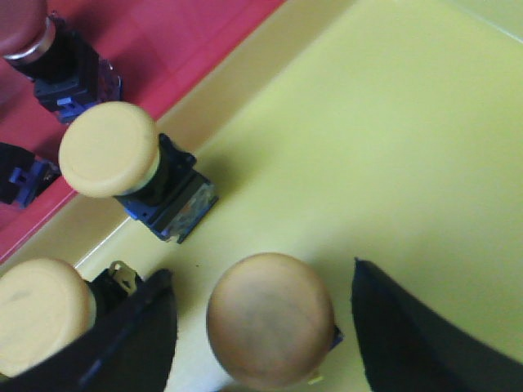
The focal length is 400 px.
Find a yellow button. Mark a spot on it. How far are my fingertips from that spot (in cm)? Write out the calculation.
Where the fingertips would meet: pixel (269, 297), depth ~ 11.7 cm
Yellow button: pixel (109, 155), depth ~ 14.6 cm
Ahead = object depth - fingertip depth = 14.6 - 11.7 = 2.9 cm
Right of the fingertips ~ -5.7 cm
Down from the fingertips ~ -4.3 cm
Total distance = sqrt(ahead**2 + right**2 + down**2) = sqrt(2.9**2 + (-5.7)**2 + (-4.3)**2) = 7.7 cm
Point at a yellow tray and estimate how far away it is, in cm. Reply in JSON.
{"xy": [356, 131], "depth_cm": 21.5}
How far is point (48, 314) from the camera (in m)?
0.13
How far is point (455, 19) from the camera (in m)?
0.23
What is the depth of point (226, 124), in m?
0.23
